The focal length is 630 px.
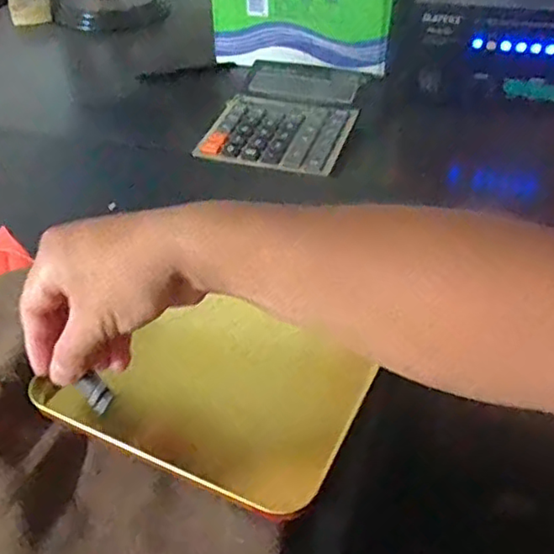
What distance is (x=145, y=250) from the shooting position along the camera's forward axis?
34.0 centimetres

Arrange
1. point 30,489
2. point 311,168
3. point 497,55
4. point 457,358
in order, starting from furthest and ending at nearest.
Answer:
point 497,55 → point 311,168 → point 30,489 → point 457,358

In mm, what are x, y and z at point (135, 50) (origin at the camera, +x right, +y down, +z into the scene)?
(-263, -422, 1169)

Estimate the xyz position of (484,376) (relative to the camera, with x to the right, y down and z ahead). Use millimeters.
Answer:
(101, 48, 312)

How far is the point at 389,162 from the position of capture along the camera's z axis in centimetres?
80.3

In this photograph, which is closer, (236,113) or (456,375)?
(456,375)

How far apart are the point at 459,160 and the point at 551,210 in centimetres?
13.0

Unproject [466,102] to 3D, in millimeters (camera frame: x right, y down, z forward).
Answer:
(229, -210, 762)

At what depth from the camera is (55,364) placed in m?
0.371

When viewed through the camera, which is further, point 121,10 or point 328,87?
point 121,10

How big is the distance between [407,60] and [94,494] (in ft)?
1.978

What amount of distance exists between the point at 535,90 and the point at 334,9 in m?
0.269

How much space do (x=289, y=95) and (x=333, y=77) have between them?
0.060 metres

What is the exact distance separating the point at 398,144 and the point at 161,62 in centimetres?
57.9

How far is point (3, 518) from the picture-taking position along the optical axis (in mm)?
344

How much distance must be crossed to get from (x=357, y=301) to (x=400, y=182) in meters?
0.521

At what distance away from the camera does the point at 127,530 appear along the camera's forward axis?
0.349 m

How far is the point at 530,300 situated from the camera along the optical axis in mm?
284

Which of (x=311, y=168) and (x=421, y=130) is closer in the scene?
(x=311, y=168)

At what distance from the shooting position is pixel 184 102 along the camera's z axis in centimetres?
90.8

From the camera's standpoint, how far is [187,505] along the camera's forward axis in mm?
358

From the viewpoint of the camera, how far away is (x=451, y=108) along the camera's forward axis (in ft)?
2.531

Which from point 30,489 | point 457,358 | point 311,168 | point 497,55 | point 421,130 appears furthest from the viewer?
point 421,130
